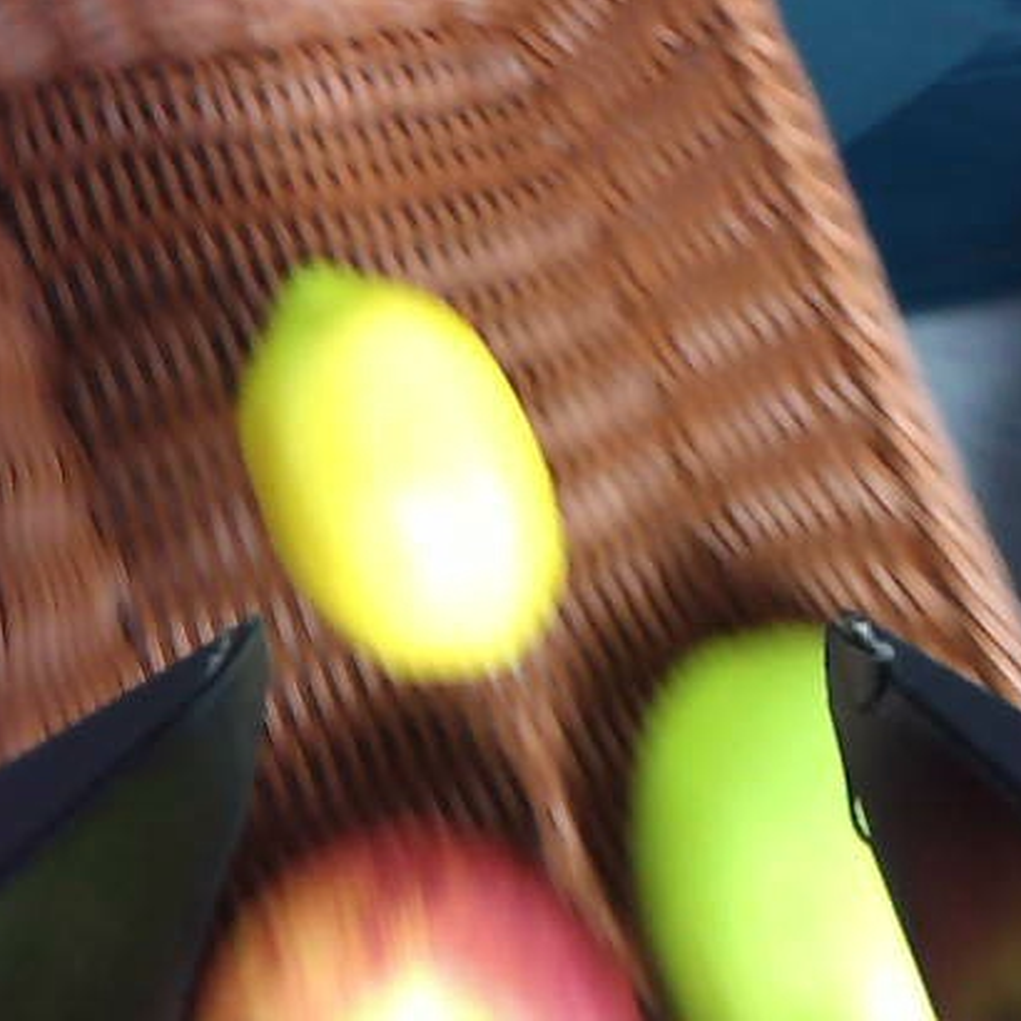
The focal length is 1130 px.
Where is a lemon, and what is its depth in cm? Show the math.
Location: (397, 466)
Edges: (326, 265), (471, 676)
Size in pixels = sqrt((471 - 326)^2 + (676 - 265)^2) = 436 px
Real size ≈ 8.2 cm
Depth = focal length * real size / size in pixels = 1130 * 8.2 / 436 = 21.3 cm
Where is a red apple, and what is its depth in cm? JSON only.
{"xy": [409, 922], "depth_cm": 17.3}
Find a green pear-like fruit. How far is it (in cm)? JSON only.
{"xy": [763, 895], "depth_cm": 18.9}
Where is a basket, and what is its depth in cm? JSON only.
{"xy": [80, 75], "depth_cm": 24.7}
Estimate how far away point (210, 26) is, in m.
0.26
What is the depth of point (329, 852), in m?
0.20
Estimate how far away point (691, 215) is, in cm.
25.9
